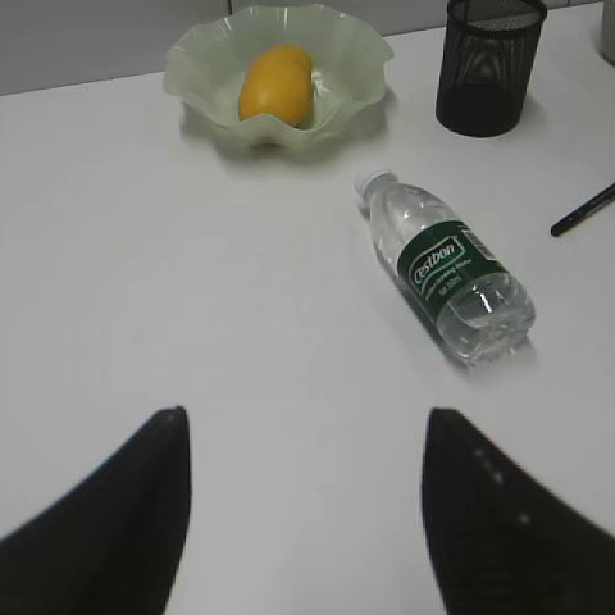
With respect to the gripper tips, the lateral displacement of the bottle at [479, 310] is 11.3 cm to the right.
The axial distance from the jaws to the bottle at [479, 310] is 26.0 cm.
